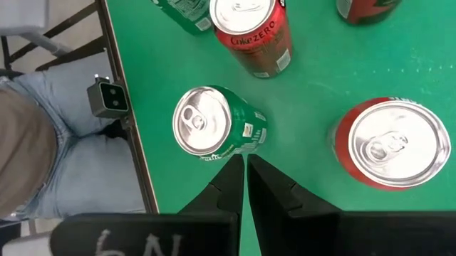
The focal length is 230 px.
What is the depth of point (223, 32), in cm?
18.7
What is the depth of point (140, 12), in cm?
37.1
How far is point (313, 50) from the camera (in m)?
0.28
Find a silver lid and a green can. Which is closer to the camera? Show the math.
Silver lid: at (400, 145), depth ≈ 14.4 cm
Green can: at (219, 124), depth ≈ 18.3 cm
Compare the depths: 14.4 < 18.3
Closer: silver lid
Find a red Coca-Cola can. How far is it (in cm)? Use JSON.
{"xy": [361, 11], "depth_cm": 23.1}
